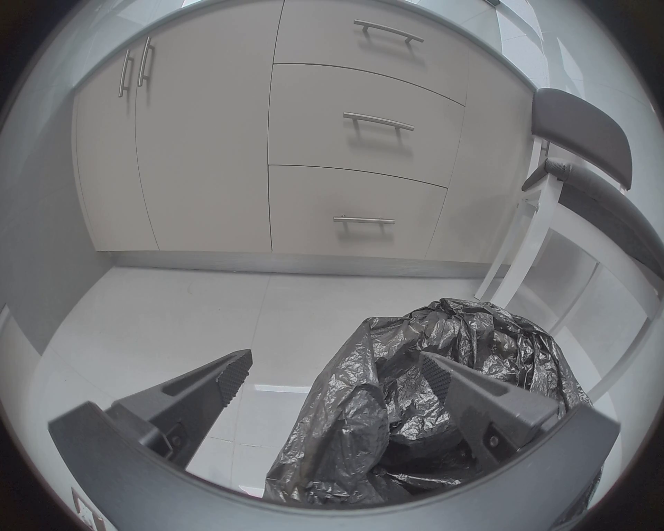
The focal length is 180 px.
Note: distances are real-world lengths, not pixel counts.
How far is the spot at <324, 306> to the spot at <246, 238>? 27.3 cm
Which sits further from the lens, the spot at <324, 306> or the spot at <293, 106>? The spot at <324, 306>
Which object, the spot at <330, 342> or the spot at <202, 256>, has more distance to the camera? The spot at <202, 256>
Can you tell how far the spot at <321, 174> is from the camera? 36.9 cm
Straight-line distance, the spot at <293, 106> to the spot at <330, 342>? 50.8 cm
From the camera's point of view, which is nearer: the spot at <336, 276> or the spot at <246, 238>? The spot at <246, 238>
